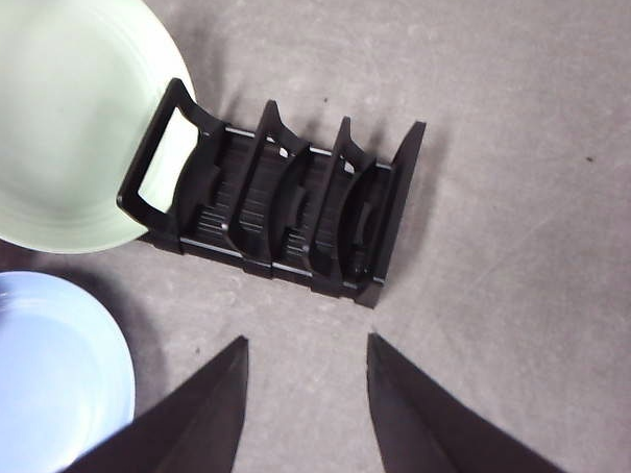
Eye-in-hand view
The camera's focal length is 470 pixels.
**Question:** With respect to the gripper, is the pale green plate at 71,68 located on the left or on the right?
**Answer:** Left.

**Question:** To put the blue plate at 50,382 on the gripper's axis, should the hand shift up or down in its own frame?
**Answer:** Down.

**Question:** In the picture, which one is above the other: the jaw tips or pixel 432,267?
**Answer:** Pixel 432,267.

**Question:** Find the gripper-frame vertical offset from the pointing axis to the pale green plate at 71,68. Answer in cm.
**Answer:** Up 6.3 cm.

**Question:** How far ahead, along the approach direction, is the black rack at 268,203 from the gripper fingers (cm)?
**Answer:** 23.4 cm.

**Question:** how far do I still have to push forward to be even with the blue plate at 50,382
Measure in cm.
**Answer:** 18.3 cm.

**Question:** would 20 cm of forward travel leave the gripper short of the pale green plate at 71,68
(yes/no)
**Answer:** Yes.

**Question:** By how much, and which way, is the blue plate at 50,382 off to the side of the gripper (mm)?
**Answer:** Left 189 mm.

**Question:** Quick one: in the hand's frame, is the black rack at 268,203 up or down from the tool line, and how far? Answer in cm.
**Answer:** Down 3.1 cm.

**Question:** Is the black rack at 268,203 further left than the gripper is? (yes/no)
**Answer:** Yes.

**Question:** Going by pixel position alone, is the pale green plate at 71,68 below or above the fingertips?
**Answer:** Above.

